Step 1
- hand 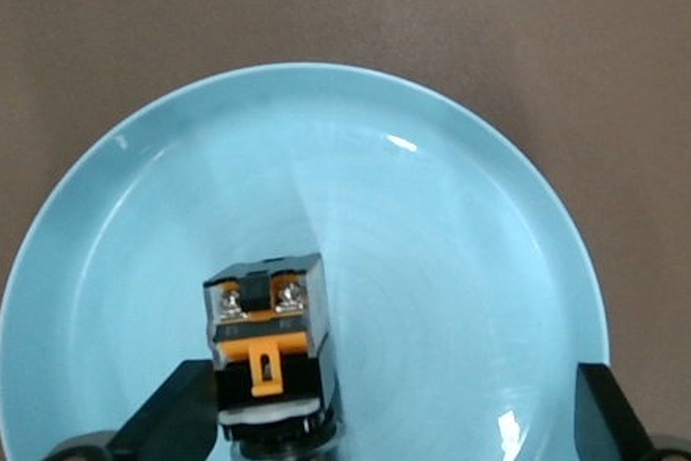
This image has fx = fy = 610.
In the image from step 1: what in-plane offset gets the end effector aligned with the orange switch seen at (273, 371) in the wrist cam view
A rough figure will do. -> 3 cm to the left, then 1 cm up
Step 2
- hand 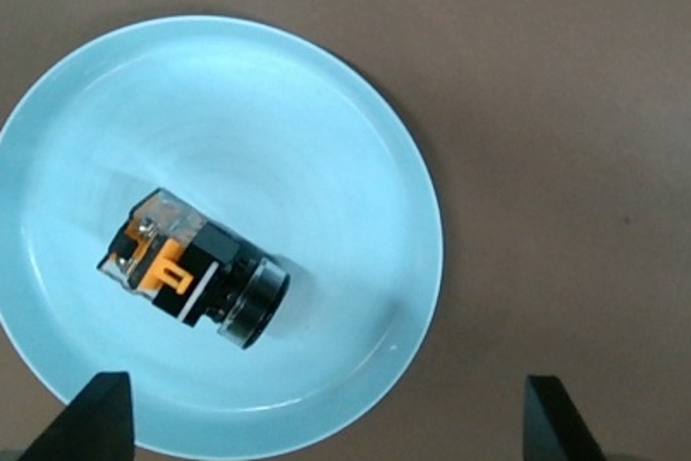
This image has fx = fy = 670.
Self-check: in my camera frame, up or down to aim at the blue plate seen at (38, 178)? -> Up
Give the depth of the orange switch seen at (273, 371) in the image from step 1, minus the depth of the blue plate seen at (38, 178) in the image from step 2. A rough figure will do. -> -11 cm
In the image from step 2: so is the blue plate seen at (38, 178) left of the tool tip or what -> Yes
